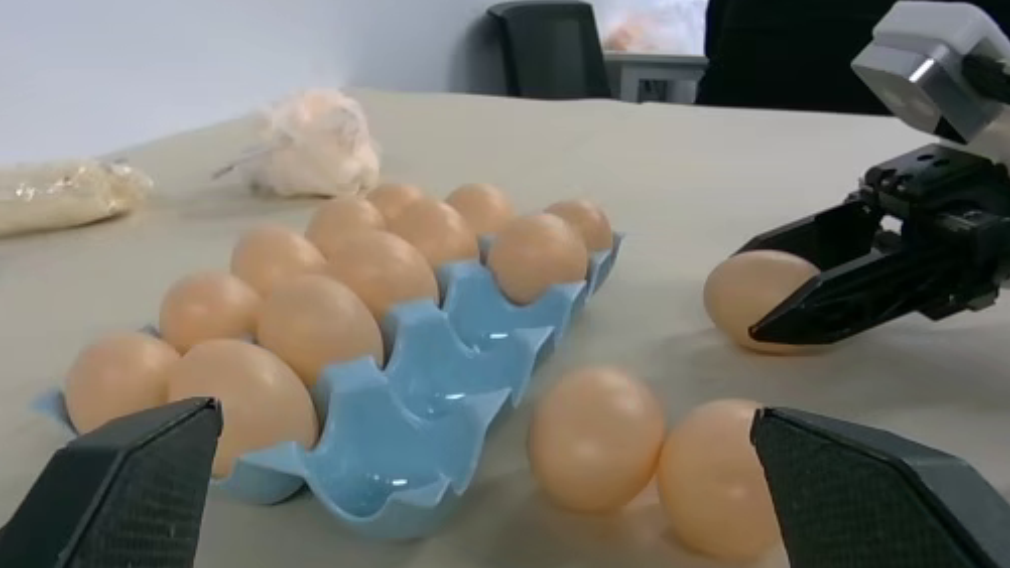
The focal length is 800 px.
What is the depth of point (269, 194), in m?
0.60
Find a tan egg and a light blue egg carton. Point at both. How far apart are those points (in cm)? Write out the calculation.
Tan egg: at (597, 432), depth ≈ 21.6 cm
Light blue egg carton: at (390, 468), depth ≈ 22.6 cm
Difference in the image plane ≈ 5.8 cm
Depth difference = 22.6 - 21.6 = 1.0 cm
Distance = sqrt(difference in the image plane^2 + depth difference^2) = sqrt(5.8^2 + 1.0^2) = 5.9 cm
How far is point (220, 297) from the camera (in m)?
0.28
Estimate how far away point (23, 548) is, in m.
0.07
